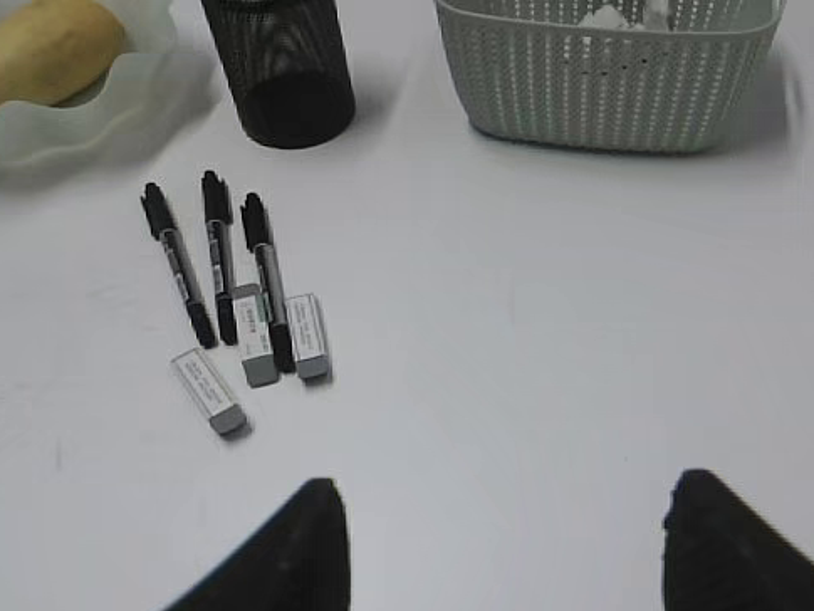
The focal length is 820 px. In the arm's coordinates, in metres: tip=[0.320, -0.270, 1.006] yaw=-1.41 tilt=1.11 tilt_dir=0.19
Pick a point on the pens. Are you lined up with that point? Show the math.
Pens: pixel (219, 267)
Where the gripper would land if lowered vertically: below the image
Error right in the image ≈ -0.168 m
Error up in the image ≈ 0.277 m
Image right, in the arm's axes = (cos(yaw), sin(yaw)) = (cos(-1.41), sin(-1.41)) = (0.160, -0.987)
Image up, in the arm's axes = (-sin(yaw), cos(yaw)) = (0.987, 0.160)
Move = error right × image right + error up × image up = -0.168 × (0.160, -0.987) + 0.277 × (0.987, 0.160) = (0.247, 0.210) m
New position = tip + move = (0.320, -0.270) + (0.247, 0.210) = (0.567, -0.060) m
Distance to move = √(0.247² + 0.210²) = 0.324 m
Lined up (within 0.02 m)? 0.324 ≥ 0.02, so no
